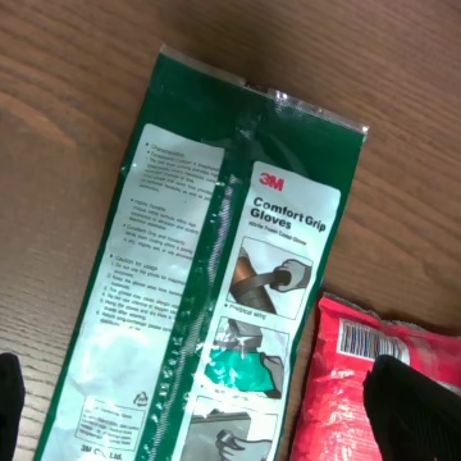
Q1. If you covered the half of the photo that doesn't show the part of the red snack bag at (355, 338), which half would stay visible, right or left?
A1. Right.

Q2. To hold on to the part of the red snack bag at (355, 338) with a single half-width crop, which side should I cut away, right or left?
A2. Left.

